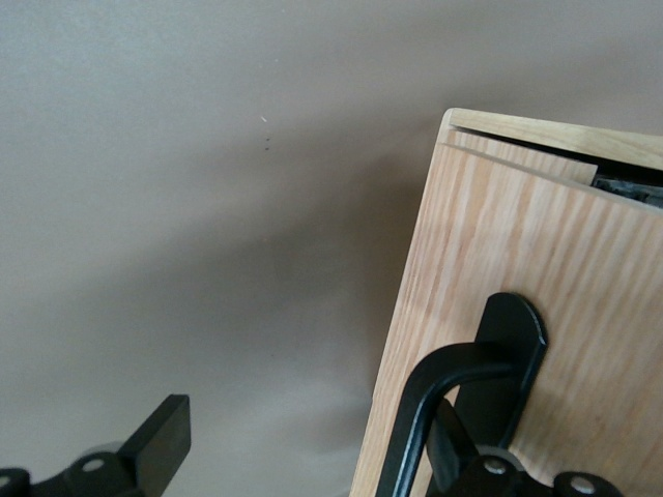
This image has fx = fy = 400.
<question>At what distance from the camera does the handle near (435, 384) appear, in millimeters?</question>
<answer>139 millimeters</answer>
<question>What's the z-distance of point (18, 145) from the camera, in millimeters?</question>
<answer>281 millimeters</answer>
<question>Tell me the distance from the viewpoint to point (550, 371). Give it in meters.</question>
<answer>0.135 meters</answer>
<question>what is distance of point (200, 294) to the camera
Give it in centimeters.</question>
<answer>36.3 centimeters</answer>
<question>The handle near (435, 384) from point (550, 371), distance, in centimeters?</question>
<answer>3.9 centimeters</answer>
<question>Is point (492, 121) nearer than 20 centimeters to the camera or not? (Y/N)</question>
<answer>N</answer>
